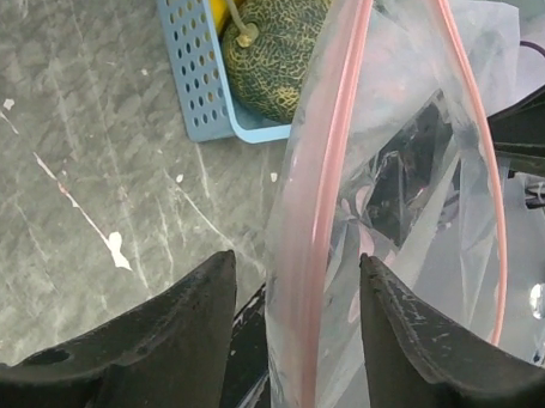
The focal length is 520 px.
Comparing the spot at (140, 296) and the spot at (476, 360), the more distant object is the spot at (140, 296).
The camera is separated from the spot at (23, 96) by 39.1 cm.
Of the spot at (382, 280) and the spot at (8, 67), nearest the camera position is the spot at (382, 280).
